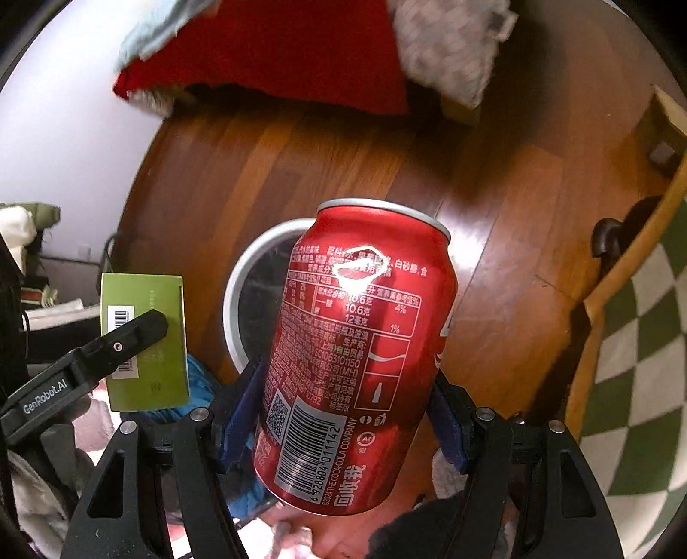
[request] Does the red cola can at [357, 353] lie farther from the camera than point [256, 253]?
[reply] No.
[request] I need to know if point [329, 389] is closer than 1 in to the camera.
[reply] No.
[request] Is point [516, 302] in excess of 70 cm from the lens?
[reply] No.
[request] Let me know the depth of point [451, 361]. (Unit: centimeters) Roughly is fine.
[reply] 50 cm.
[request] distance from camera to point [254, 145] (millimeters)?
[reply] 753 mm.
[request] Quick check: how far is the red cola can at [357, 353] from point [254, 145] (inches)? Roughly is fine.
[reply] 35 in.
